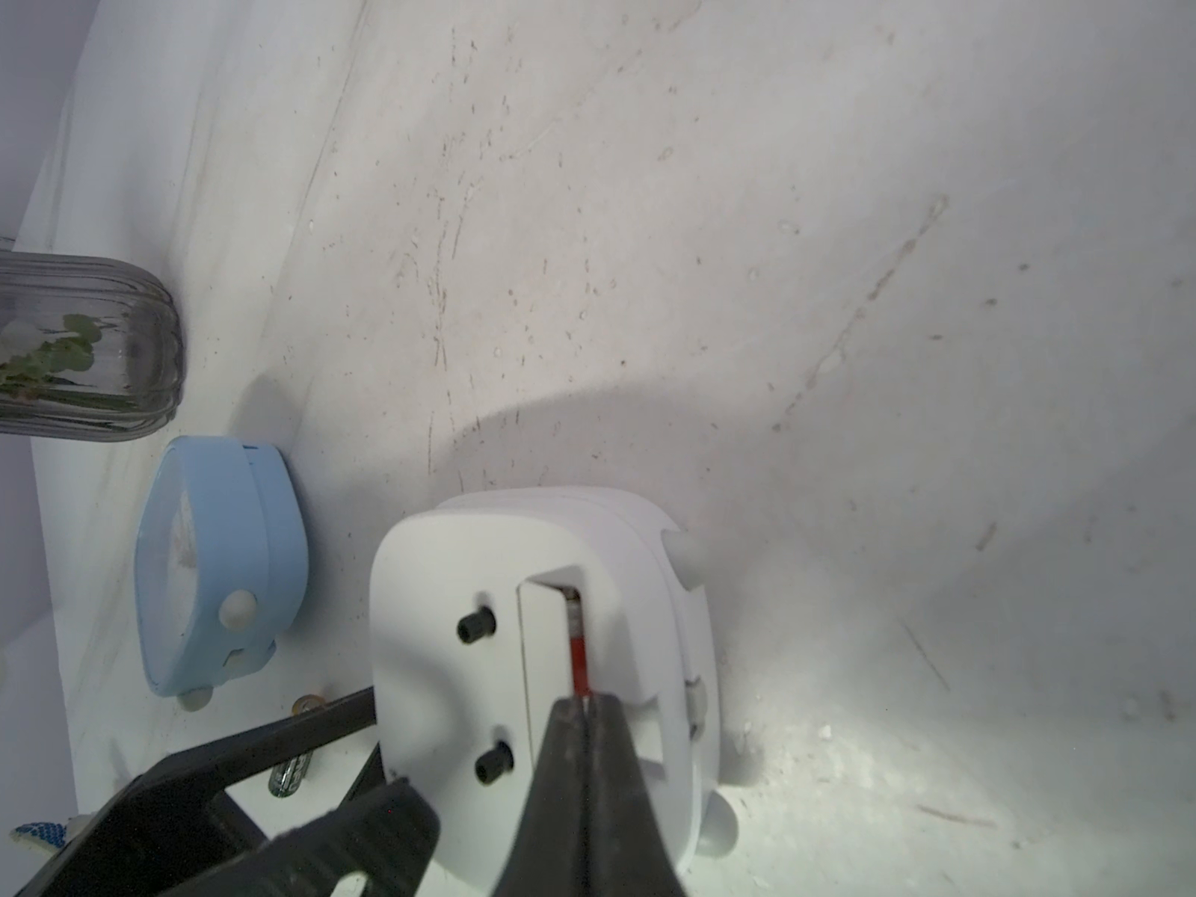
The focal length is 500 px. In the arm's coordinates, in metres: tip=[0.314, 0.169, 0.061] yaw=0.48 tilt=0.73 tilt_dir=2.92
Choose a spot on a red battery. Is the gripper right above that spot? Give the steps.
Red battery: pixel (578, 652)
Spot straight below the gripper: (684, 640)
Offset right in the picture ≈ -0.006 m
Offset up in the picture ≈ 0.010 m (as if seen from straight overhead; perspective puts the point's pixel below the landing spot)
Picture right, in the arm's axes = (cos(yaw), sin(yaw)) = (cos(0.48), sin(0.48)) = (0.887, 0.462)
Picture up, in the arm's axes = (-sin(yaw), cos(yaw)) = (-0.462, 0.887)
Move = offset right * picture right + offset up * picture up = -0.006 * (0.887, 0.462) + 0.010 * (-0.462, 0.887) = (-0.010, 0.006) m
Target = tip + move = (0.314, 0.169) + (-0.010, 0.006) = (0.304, 0.175) m
Distance to move = sqrt((-0.010)^2 + 0.006^2) = 0.012 m
Lined up (within 0.02 m)? 0.012 < 0.02, so yes
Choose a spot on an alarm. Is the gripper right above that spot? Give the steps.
Alarm: pixel (447, 592)
Spot straight below the gripper: (684, 640)
Offset right in the picture ≈ -0.044 m
Offset up in the picture ≈ 0.015 m
Picture right, in the arm's axes = (cos(yaw), sin(yaw)) = (cos(0.48), sin(0.48)) = (0.887, 0.462)
Picture up, in the arm's axes = (-sin(yaw), cos(yaw)) = (-0.462, 0.887)
Move = offset right * picture right + offset up * picture up = -0.044 * (0.887, 0.462) + 0.015 * (-0.462, 0.887) = (-0.046, -0.007) m
Target = tip + move = (0.314, 0.169) + (-0.046, -0.007) = (0.268, 0.162) m
Distance to move = sqrt((-0.046)^2 + (-0.007)^2) = 0.047 m
Lined up (within 0.02 m)? 0.047 >= 0.02, so no
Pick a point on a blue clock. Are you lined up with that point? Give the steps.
Blue clock: pixel (215, 573)
Spot straight below the gripper: (684, 640)
Offset right in the picture ≈ -0.169 m
Offset up in the picture ≈ 0.001 m
Picture right, in the arm's axes = (cos(yaw), sin(yaw)) = (cos(0.48), sin(0.48)) = (0.887, 0.462)
Picture up, in the arm's axes = (-sin(yaw), cos(yaw)) = (-0.462, 0.887)
Move = offset right * picture right + offset up * picture up = -0.169 * (0.887, 0.462) + 0.001 * (-0.462, 0.887) = (-0.150, -0.077) m
Target = tip + move = (0.314, 0.169) + (-0.150, -0.077) = (0.164, 0.092) m
Distance to move = sqrt((-0.150)^2 + (-0.077)^2) = 0.169 m
Lined up (within 0.02 m)? 0.169 >= 0.02, so no
